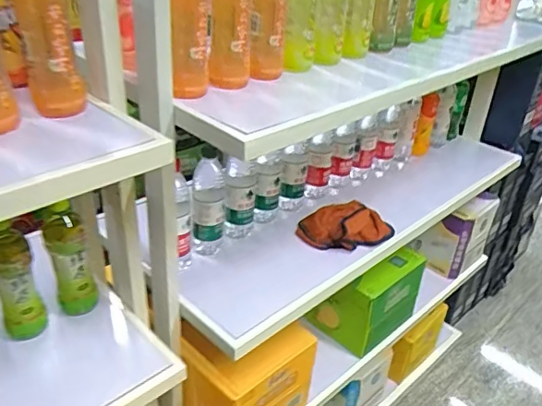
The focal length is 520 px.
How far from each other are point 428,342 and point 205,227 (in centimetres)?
106.5

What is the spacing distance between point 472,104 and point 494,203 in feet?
1.064

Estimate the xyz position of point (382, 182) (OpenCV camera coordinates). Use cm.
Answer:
(31.9, -5.9, 147.4)

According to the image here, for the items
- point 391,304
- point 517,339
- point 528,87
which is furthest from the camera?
point 517,339

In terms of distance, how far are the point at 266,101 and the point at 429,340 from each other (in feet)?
4.008

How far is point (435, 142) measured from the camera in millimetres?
1606

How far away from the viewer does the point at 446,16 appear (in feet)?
4.018

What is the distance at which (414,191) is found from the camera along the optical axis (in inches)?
61.73

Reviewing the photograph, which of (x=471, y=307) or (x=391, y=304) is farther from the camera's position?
(x=471, y=307)

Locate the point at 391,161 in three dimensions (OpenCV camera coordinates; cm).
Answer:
(33.9, -11.9, 146.0)

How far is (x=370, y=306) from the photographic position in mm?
1274

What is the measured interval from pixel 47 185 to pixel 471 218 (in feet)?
4.316

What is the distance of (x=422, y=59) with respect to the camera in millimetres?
1239

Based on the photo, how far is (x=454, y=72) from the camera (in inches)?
39.05

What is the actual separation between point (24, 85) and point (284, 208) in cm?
63.5

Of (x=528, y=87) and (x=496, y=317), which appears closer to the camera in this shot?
(x=528, y=87)

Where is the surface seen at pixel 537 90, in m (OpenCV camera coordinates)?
(0.795, -0.334, 1.543)

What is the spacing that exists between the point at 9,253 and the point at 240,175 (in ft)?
1.459

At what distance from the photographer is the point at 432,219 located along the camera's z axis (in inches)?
49.16

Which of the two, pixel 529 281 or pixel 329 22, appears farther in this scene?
pixel 529 281

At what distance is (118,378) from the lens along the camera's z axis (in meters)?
0.876

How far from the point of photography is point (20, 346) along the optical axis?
33.54 inches

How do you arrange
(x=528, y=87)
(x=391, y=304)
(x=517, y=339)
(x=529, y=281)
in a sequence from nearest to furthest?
(x=391, y=304), (x=528, y=87), (x=517, y=339), (x=529, y=281)
